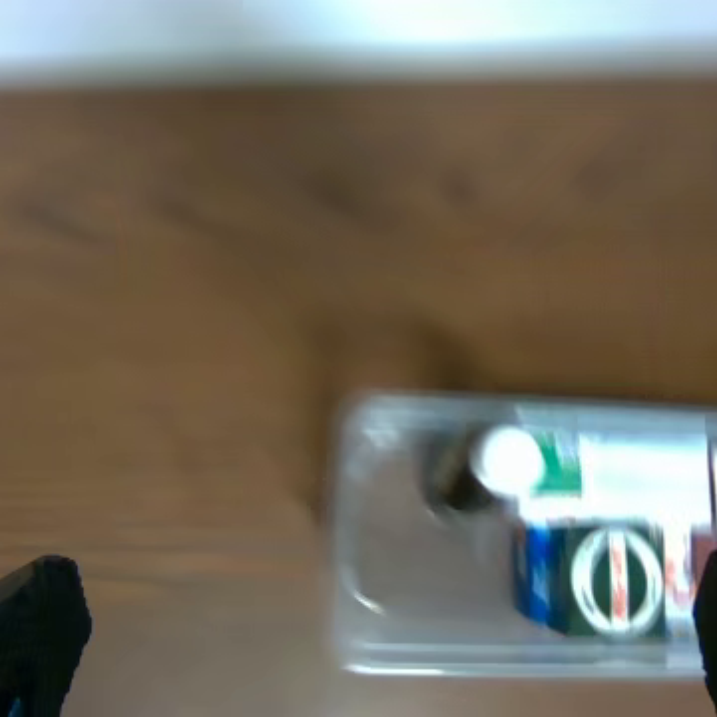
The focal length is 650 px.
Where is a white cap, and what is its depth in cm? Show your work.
Pixel: (510, 467)
Edges: (483, 436), (534, 487)
Size in the image = sqrt((534 - 483)^2 + (487 - 436)^2) = 72 px
Real size ≈ 3.4 cm
Distance = focal length * real size / size in the image = 650 * 3.4 / 72 = 30.7 cm
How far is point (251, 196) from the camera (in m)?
0.451
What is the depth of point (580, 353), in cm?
46.2
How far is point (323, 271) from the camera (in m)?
0.446
